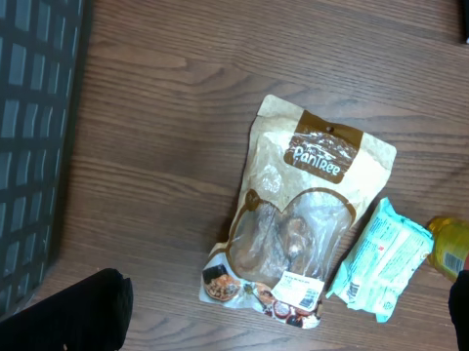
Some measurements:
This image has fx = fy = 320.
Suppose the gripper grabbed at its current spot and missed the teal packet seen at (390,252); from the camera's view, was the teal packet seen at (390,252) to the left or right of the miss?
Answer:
right
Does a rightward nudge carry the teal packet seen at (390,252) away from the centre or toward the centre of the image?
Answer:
away from the centre
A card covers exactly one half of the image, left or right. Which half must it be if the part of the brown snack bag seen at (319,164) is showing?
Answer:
left
